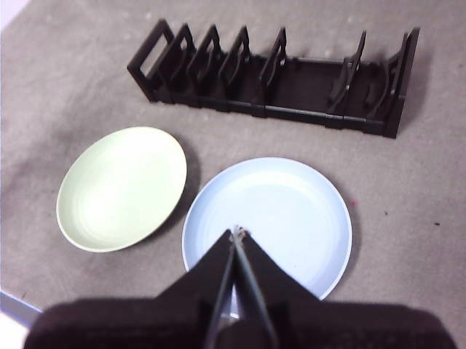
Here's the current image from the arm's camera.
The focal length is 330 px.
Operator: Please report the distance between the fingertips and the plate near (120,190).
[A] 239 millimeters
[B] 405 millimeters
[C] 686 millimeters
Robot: [B] 405 millimeters
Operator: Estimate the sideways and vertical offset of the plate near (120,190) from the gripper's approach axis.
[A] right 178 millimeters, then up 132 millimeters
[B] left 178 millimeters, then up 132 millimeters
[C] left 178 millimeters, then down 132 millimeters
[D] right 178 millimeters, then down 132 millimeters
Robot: [C] left 178 millimeters, then down 132 millimeters
